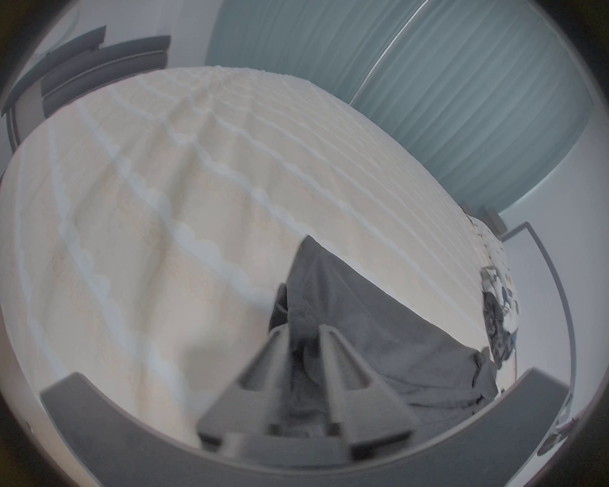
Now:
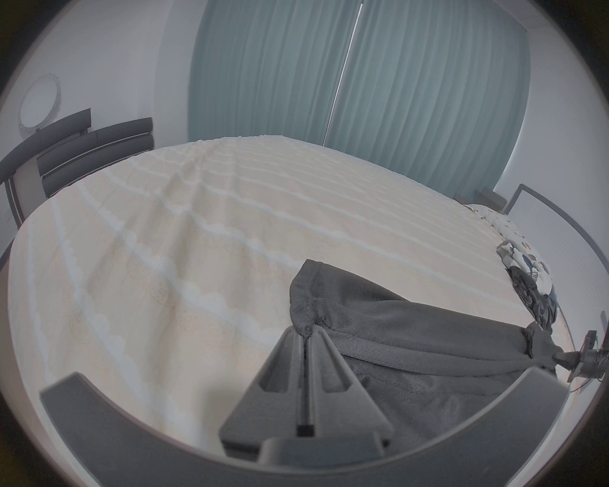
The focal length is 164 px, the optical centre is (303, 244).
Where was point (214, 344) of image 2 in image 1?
[203, 295]
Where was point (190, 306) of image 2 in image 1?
[182, 251]
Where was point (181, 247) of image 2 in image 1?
[180, 183]
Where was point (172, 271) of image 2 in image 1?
[166, 210]
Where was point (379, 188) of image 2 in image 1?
[395, 169]
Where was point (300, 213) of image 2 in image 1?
[312, 171]
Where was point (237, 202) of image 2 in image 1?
[247, 143]
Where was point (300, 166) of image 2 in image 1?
[321, 120]
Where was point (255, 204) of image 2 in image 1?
[266, 149]
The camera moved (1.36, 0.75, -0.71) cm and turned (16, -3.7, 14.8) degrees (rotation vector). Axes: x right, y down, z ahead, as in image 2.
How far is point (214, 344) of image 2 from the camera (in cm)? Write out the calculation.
Match in image 1: (203, 295)
Lens distortion: too large to triangulate
Estimated depth ≈ 9.2 cm
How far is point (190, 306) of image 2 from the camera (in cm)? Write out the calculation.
Match in image 1: (182, 251)
Lens distortion: too large to triangulate
Estimated depth ≈ 10.7 cm
